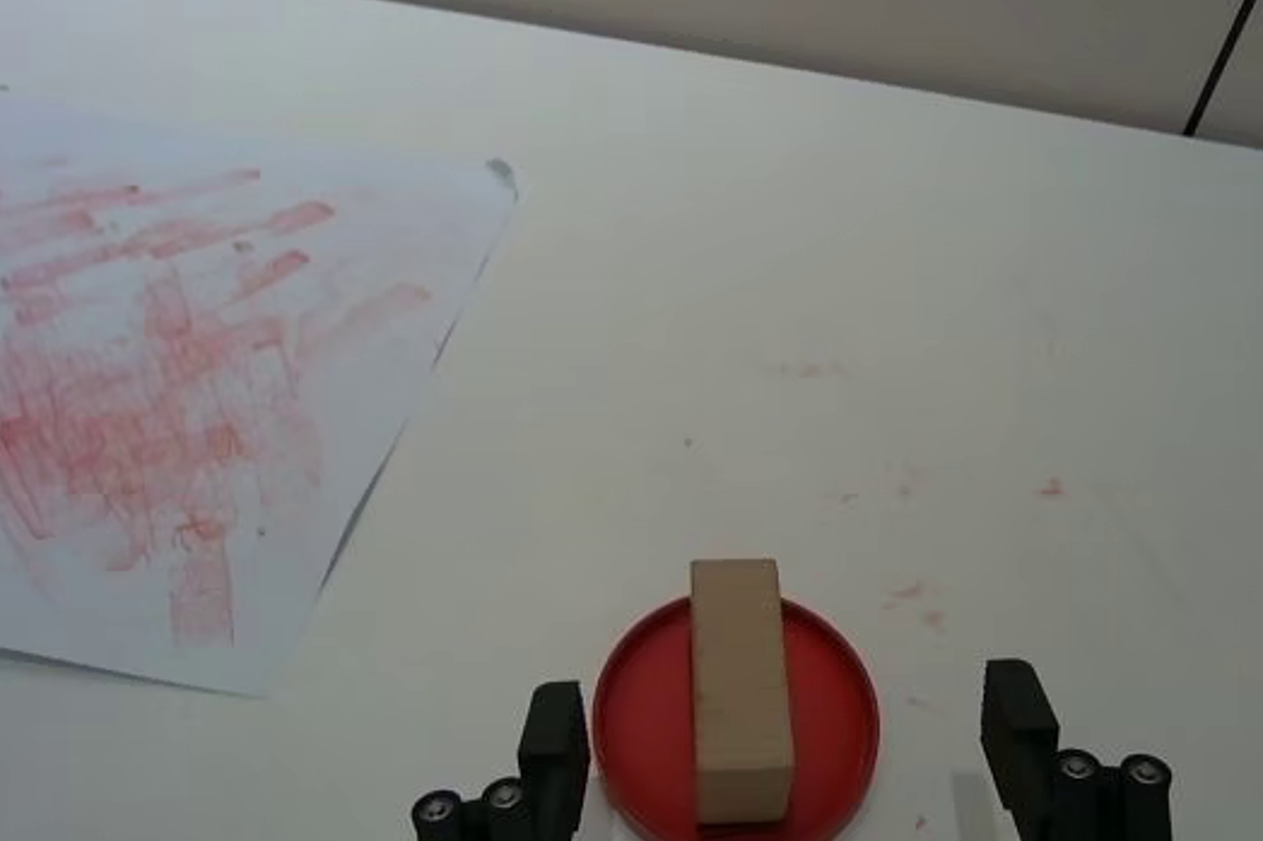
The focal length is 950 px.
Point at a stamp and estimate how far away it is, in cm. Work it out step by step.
Position in the image: (736, 683)
Endpoints: (737, 561), (747, 823)
Size in the image = sqrt((747 - 737)**2 + (823 - 561)**2) = 262 px
Actual size ~ 5.3 cm
Distance = focal length * actual size / size in the image = 950 * 5.3 / 262 = 19.2 cm
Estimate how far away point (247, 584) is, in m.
0.229
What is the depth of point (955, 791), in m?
0.210
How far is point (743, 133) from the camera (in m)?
0.372
